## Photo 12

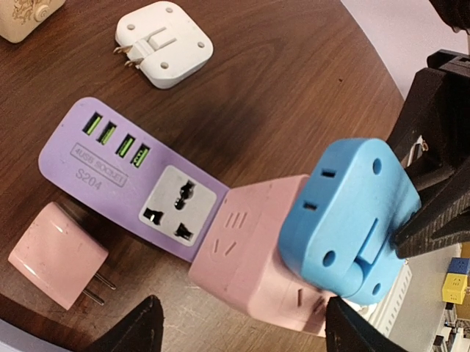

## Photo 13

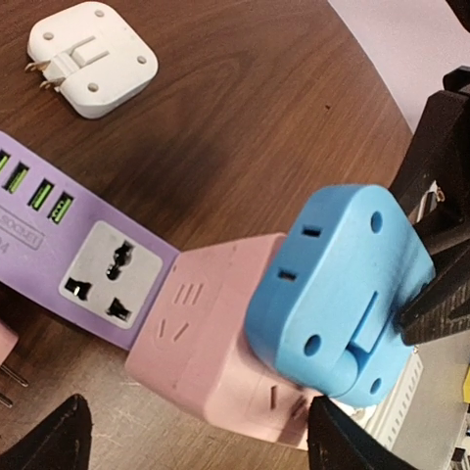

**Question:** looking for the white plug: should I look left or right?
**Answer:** Left.

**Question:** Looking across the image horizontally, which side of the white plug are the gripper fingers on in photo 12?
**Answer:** Right.

